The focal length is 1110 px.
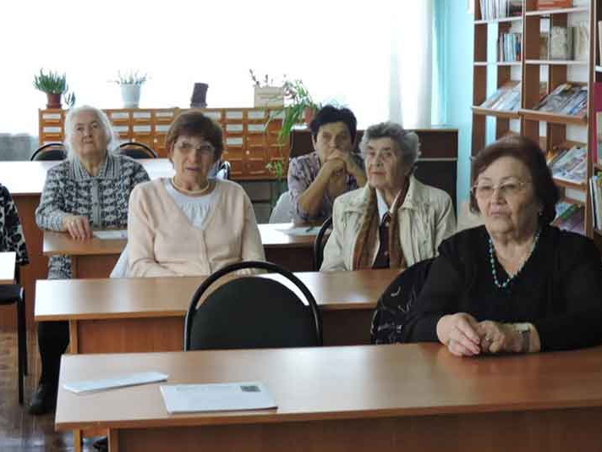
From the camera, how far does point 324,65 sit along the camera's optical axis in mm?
9689

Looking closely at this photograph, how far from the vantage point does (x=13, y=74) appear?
929cm

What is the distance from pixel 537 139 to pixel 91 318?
4405mm

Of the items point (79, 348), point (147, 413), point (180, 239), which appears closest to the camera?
point (147, 413)

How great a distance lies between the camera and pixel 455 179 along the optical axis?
8.30 metres

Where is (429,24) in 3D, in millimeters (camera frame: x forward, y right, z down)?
(9591, 1111, -1741)

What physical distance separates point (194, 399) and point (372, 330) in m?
0.93

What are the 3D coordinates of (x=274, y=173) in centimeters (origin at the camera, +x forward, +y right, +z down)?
(869, -21, -42)

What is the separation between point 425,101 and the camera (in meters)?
9.65

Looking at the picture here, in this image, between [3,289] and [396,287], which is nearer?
[396,287]

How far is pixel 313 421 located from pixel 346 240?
189cm

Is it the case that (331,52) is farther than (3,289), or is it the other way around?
(331,52)

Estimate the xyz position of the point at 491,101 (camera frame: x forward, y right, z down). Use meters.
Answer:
(7.76, 1.34, -0.87)

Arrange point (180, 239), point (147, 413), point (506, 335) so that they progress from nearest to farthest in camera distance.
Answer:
point (147, 413) → point (506, 335) → point (180, 239)

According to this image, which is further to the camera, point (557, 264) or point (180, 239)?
point (180, 239)

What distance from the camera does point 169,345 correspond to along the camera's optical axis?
3.53m

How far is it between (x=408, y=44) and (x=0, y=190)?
5.49 m

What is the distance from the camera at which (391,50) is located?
9.63 meters

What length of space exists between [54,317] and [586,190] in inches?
117

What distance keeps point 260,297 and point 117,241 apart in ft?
5.51

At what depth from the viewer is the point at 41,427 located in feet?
14.4

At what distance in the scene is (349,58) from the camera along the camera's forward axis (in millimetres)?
9690

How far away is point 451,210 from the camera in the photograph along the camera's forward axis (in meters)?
4.18
